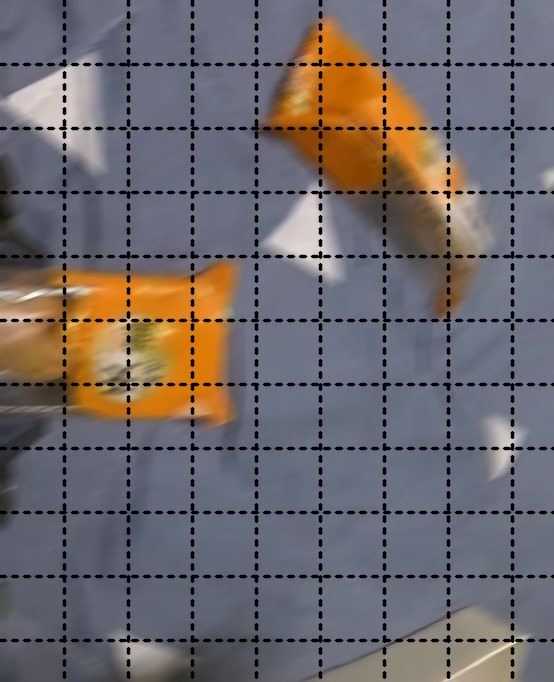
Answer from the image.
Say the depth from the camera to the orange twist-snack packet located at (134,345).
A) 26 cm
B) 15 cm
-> B) 15 cm
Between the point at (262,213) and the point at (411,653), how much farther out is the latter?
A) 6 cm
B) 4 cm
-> A) 6 cm
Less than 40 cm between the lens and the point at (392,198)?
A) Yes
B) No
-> A) Yes
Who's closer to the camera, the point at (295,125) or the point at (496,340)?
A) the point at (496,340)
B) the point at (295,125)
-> B) the point at (295,125)
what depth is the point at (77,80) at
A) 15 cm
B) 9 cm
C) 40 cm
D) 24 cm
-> A) 15 cm
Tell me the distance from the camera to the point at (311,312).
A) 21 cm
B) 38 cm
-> A) 21 cm
